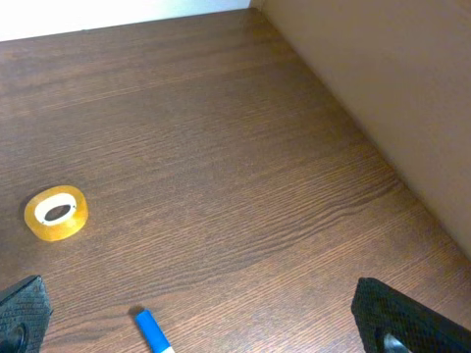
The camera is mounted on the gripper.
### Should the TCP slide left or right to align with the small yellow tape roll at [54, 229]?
Looks like left.

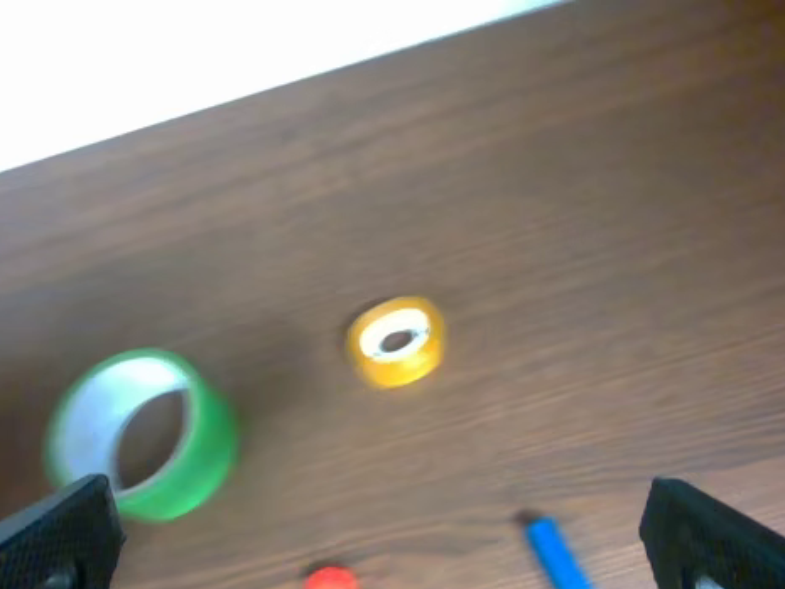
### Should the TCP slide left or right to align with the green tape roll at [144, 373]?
Looks like left.

